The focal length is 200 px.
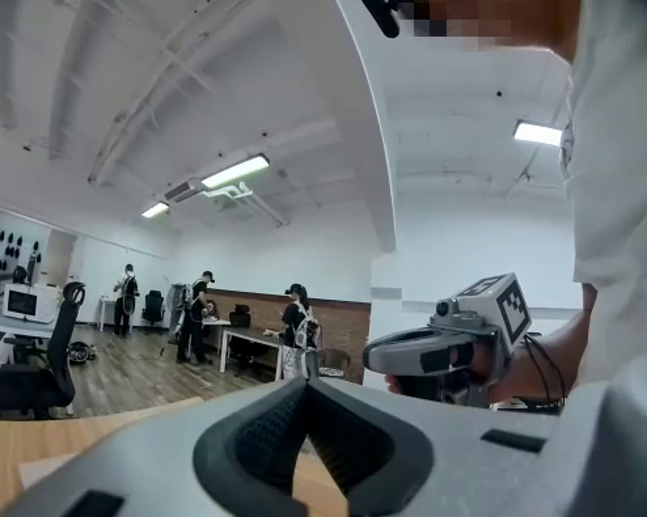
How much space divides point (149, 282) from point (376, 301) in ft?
18.663

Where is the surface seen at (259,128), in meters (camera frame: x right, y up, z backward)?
(-0.785, 1.723, -2.310)

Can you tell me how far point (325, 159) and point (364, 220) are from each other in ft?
3.780

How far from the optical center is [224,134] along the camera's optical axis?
2.361 meters

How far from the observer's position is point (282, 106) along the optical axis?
2017 millimetres

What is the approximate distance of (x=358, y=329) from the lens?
9.273ft

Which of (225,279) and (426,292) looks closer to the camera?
(426,292)

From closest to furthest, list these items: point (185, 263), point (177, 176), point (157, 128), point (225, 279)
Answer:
point (157, 128) → point (177, 176) → point (225, 279) → point (185, 263)

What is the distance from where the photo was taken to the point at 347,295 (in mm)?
3025

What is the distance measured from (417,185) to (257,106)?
243.0 cm

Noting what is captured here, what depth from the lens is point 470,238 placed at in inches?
100.57

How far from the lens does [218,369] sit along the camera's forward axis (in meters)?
2.646

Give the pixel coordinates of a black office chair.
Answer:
[37,373]

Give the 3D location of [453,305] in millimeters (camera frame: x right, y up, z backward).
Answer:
(152, -51, -206)

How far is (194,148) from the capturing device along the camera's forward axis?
256.0cm

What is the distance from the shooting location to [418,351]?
153mm

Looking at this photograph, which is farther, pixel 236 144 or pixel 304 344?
pixel 236 144

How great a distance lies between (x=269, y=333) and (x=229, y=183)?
2.385m
